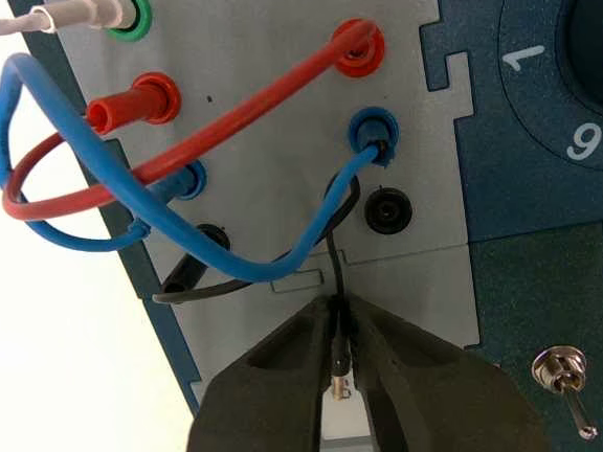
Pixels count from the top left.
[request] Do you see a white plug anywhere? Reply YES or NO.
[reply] YES.
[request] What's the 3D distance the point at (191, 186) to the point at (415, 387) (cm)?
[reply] 8.4 centimeters.
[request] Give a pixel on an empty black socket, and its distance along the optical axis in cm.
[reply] (387, 210), 13.1 centimeters
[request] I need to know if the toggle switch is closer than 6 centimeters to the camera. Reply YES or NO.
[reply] NO.
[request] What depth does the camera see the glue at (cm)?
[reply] No glue in view.
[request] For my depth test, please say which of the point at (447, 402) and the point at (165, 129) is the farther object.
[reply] The point at (165, 129).
